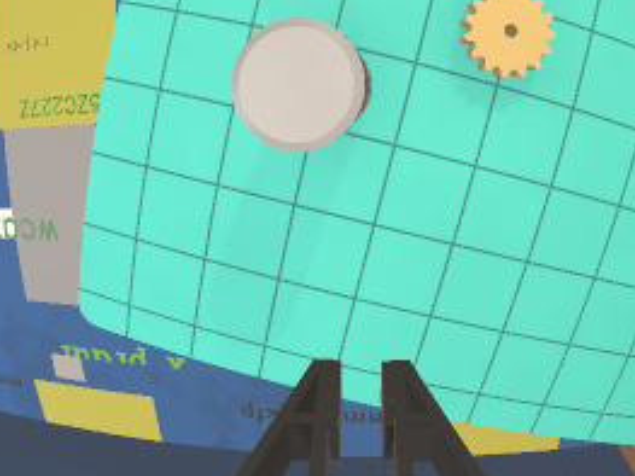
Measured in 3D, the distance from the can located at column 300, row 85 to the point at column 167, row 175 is 185 mm.
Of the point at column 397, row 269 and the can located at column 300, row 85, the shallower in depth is the can located at column 300, row 85.
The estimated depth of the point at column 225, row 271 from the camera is 370 mm.
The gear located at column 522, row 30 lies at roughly 280 mm from the camera.
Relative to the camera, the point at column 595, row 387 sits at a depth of 362 mm.
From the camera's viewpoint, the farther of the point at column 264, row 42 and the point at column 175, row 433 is the point at column 175, row 433.
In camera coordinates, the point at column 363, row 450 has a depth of 399 mm.
